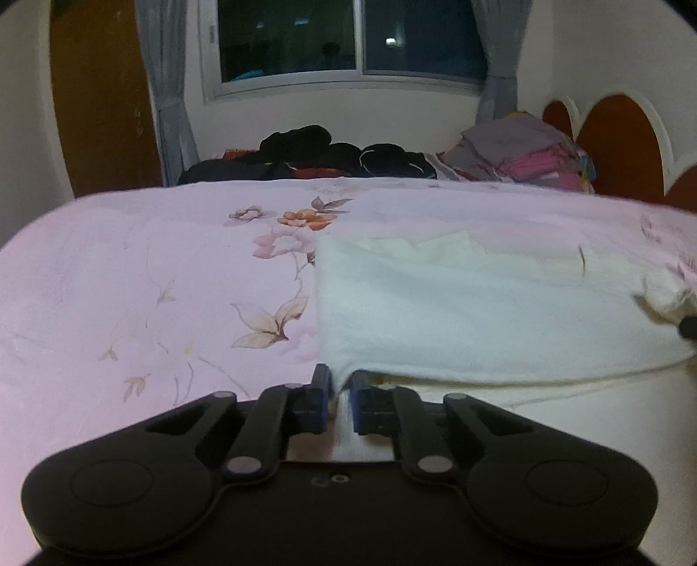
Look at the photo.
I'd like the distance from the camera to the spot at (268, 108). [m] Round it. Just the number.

1.59

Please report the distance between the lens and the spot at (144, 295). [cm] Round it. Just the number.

24

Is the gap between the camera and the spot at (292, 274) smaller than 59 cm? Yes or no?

yes

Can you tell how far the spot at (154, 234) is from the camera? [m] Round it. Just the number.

0.32

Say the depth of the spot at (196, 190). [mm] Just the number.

430

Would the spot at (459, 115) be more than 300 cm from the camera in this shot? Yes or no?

no

